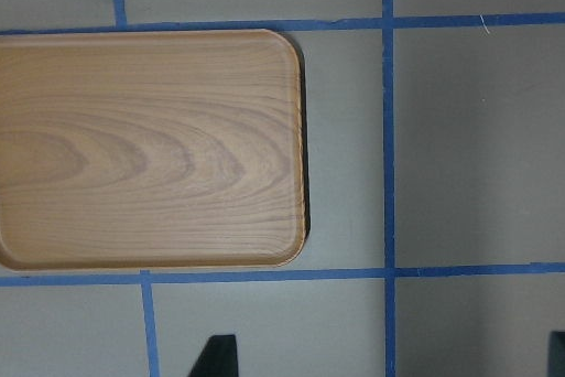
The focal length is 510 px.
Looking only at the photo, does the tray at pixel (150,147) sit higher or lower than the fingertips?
higher

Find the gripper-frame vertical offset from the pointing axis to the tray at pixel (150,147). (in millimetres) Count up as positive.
+36

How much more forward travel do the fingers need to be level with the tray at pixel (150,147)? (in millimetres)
325

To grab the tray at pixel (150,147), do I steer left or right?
left

